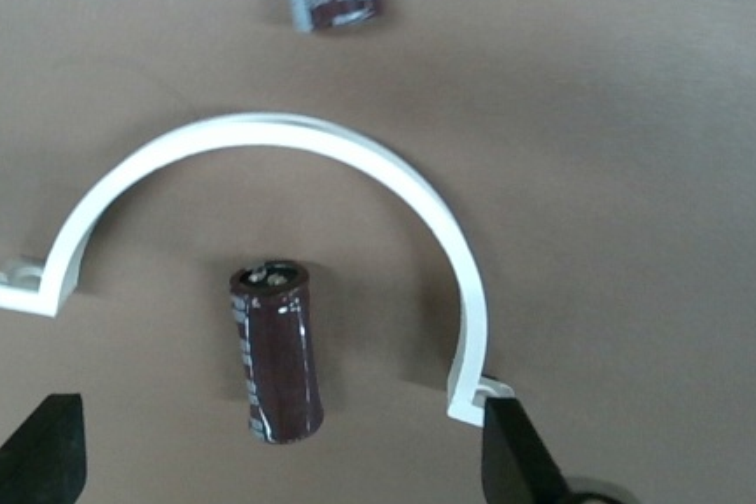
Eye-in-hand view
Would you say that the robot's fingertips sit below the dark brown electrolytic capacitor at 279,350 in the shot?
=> Yes.
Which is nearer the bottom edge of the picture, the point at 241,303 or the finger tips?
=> The finger tips.
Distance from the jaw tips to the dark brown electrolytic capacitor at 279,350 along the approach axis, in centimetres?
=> 7.6 centimetres.
